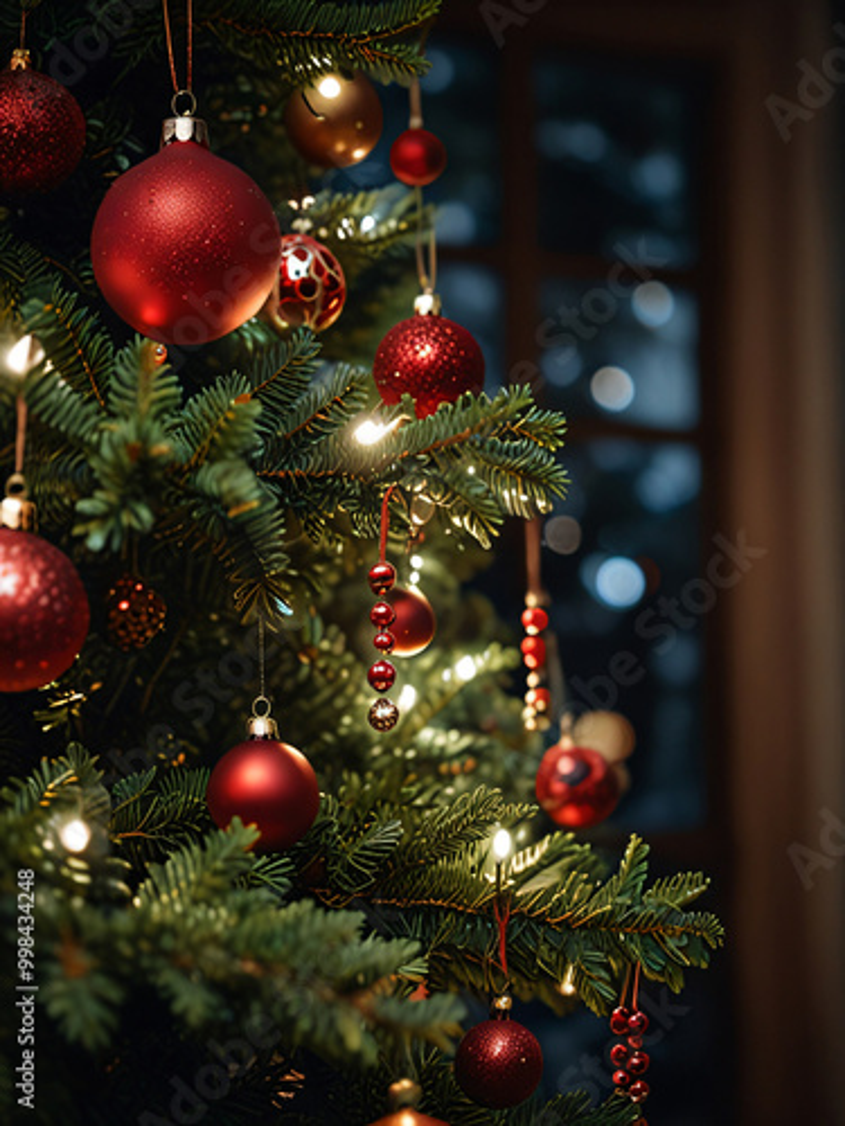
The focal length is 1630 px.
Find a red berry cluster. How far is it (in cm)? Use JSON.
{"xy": [384, 645], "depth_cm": 65.4}
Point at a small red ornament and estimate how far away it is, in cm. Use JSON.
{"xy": [185, 244], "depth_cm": 61.5}
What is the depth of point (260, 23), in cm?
67.0
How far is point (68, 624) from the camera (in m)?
0.582
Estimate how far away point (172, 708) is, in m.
0.718
